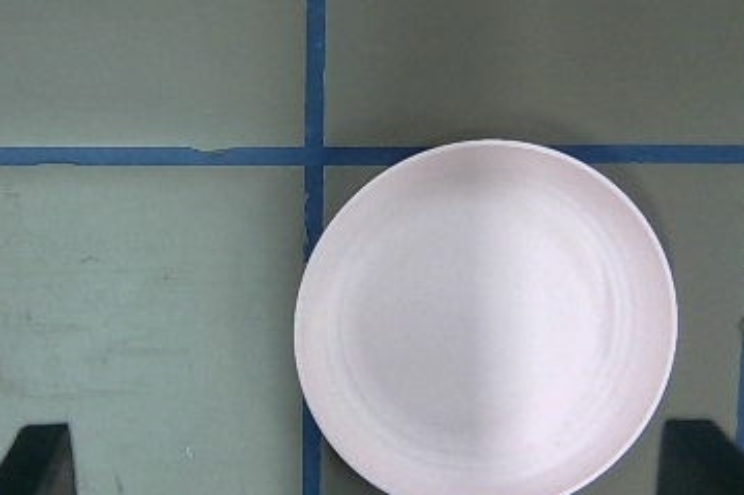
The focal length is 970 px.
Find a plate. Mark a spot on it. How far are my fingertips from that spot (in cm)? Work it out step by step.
Where the fingertips would meet: pixel (364, 446), depth ≈ 15.9 cm
Plate: pixel (488, 307), depth ≈ 52.0 cm
Ahead = object depth - fingertip depth = 52.0 - 15.9 = 36.1 cm
Right of the fingertips ≈ 9.2 cm
Down from the fingertips ≈ 1.3 cm
Total distance = √(ahead² + right² + down²) = √(36.1² + 9.2² + 1.3²) = 37.3 cm
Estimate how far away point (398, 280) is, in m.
0.516
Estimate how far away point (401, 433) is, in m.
0.522
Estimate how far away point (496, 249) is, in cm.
51.6
